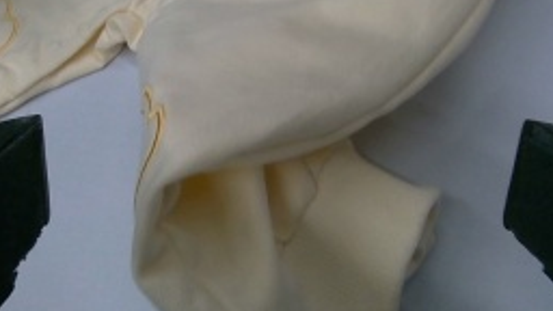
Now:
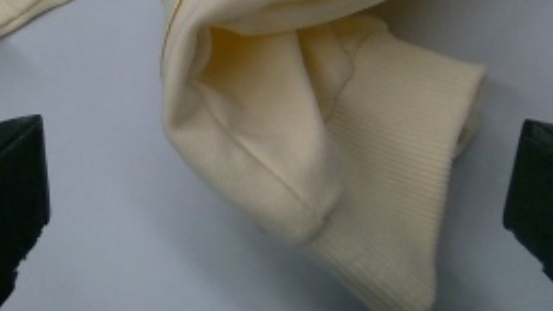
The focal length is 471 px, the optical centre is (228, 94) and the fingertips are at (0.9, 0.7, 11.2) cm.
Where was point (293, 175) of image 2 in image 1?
out of view
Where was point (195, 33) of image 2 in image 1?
[162, 190]
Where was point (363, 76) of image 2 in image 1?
[326, 197]
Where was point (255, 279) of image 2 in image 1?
out of view
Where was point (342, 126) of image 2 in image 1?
[303, 246]
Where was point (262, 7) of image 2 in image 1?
[224, 160]
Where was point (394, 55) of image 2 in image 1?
[354, 178]
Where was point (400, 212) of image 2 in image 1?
out of view
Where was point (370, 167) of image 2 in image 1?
[328, 288]
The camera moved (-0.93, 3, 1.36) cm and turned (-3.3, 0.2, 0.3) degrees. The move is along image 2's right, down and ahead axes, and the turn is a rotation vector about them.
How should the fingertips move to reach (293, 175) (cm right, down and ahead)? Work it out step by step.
Match in image 1: out of view, so can't triangulate
Depth by eye ≈ 10.4 cm
Right of the camera = (x - centre x) × depth / focal length = (293 - 228) × 10.4 / 471 = 1.4 cm
Down from the camera = (y - centre y) × depth / focal length = (175 - 94) × 10.4 / 471 = 1.8 cm
From the fingertips = (right, down, depth) - fingertips = (1.4, 1.8, 10.4) - (0.9, 0.7, 11.2) = (0.5, 1.1, -0.8) cm
If I closed now, would that point be between the fingertips? yes
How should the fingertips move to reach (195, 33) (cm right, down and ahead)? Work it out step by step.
Match in image 1: (162, 190)
Lens distortion: small
With the camera's turn undone = (162, 190) rotated by (3.3, -0.2, -0.3) degrees = (161, 162)
Shift in y = 162 - 33 = 129 px
Pixels from centre = 162 - 94 = 68 px
Depth = (focal length × move down - pixels from centre × move ahead) / shift = (471 × 3 - 68 × 1.36) / 129 = (1413 - 92.48) / 129 = 1320.52 / 129 = 10.2 cm
Right of the camera = (x - centre x) × depth / focal length = (195 - 228) × 10.2 / 471 = -0.7 cm
Down from the camera = (y - centre y) × depth / focal length = (33 - 94) × 10.2 / 471 = -1.3 cm
From the fingertips = (right, down, depth) - fingertips = (-0.7, -1.3, 10.2) - (0.9, 0.7, 11.2) = (-1.6, -2.0, -1.0) cm
If I closed now, would that point be between the fingertips? no
